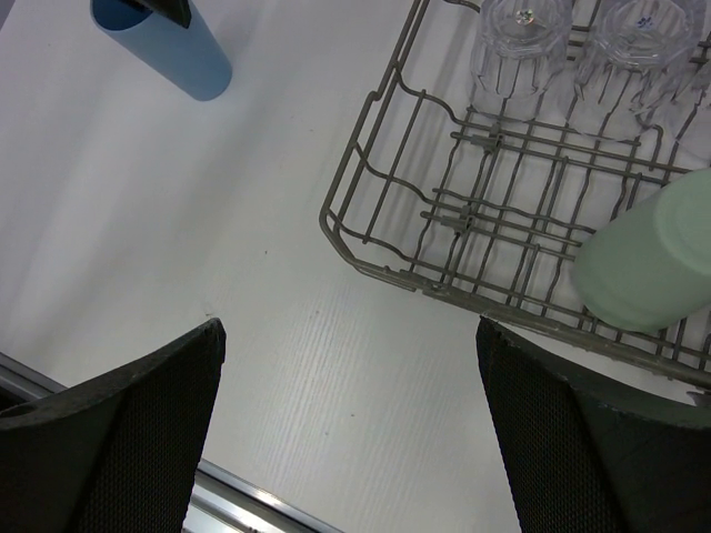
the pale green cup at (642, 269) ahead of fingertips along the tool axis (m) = 0.078
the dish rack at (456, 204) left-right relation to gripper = right
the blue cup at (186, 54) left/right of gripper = left
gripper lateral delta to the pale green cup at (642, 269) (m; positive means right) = +0.169
